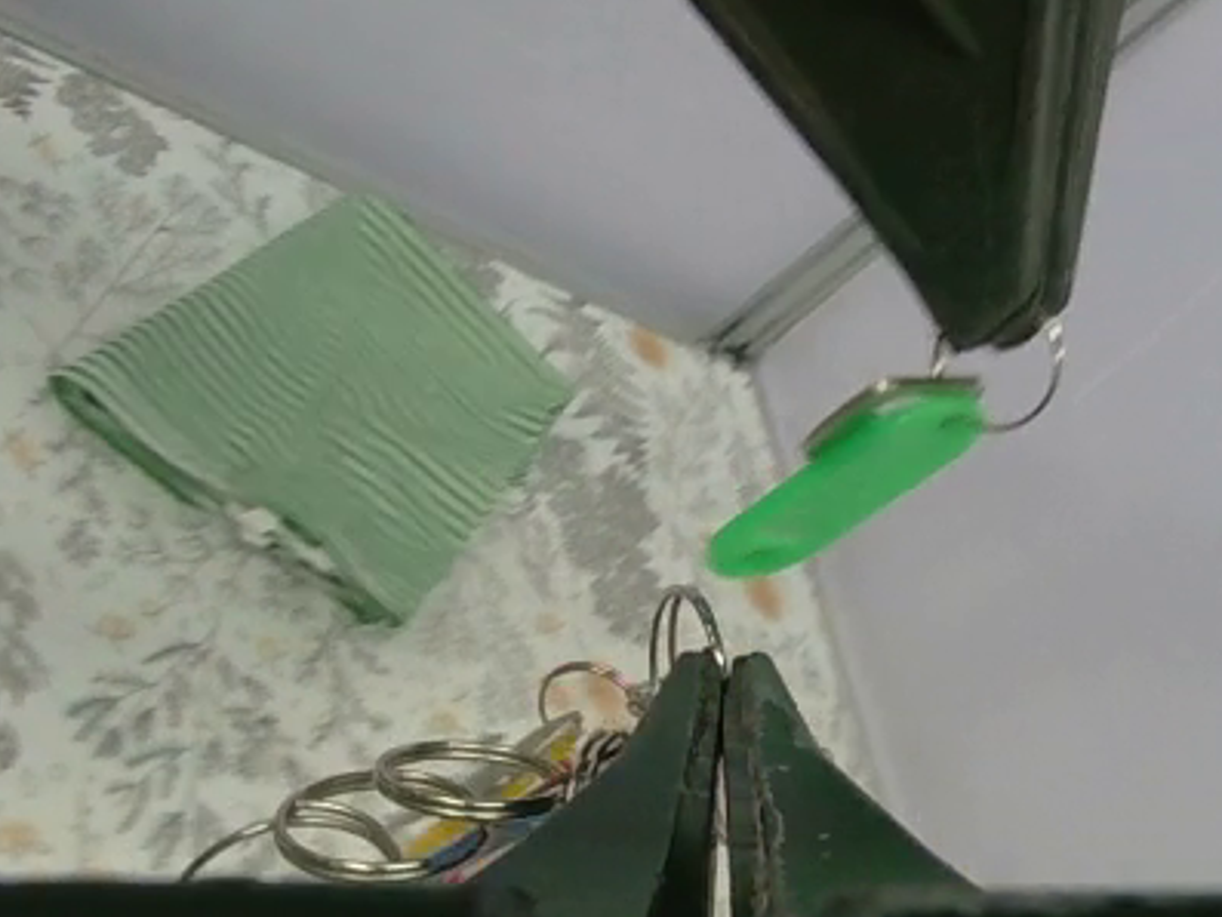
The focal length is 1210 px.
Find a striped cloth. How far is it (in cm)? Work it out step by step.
Pixel: (337, 392)
Edges: (202, 289), (487, 509)
Apparent size = √((487 - 202)² + (509 - 289)²) = 360 px
True size ≈ 18.6 cm
Distance from the camera = focal length · true size / apparent size = 1210 · 18.6 / 360 = 62.5 cm
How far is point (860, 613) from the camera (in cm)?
93.6
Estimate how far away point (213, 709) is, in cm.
51.5
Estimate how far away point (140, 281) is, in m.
0.603
